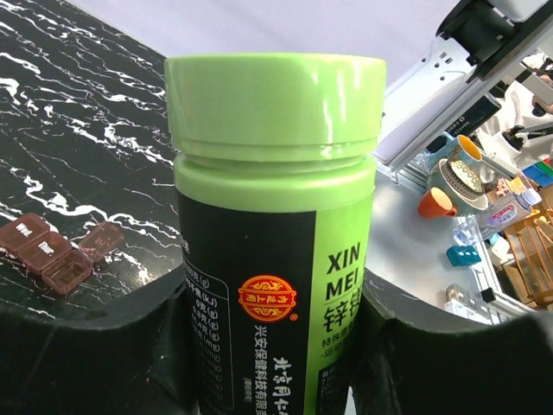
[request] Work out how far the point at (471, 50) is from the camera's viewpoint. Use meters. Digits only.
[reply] 0.412
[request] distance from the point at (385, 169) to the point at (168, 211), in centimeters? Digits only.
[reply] 55.9
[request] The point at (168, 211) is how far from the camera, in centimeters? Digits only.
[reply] 44.6
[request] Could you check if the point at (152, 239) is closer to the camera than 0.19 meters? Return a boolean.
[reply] false
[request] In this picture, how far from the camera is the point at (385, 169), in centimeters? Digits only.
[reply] 81.6
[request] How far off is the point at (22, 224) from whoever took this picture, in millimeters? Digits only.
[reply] 327
